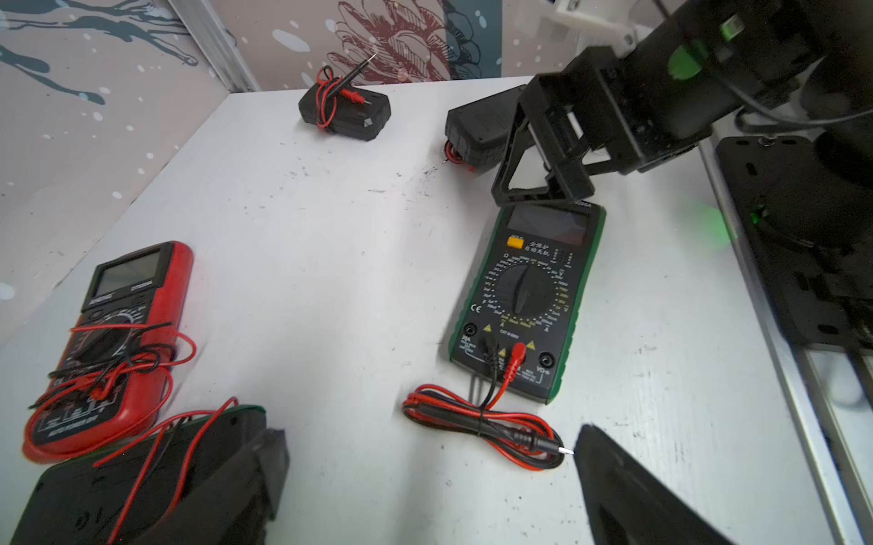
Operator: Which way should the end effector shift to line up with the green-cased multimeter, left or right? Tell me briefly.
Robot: Right.
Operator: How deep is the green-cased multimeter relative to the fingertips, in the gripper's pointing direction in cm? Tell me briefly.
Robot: Around 13.5 cm to go.
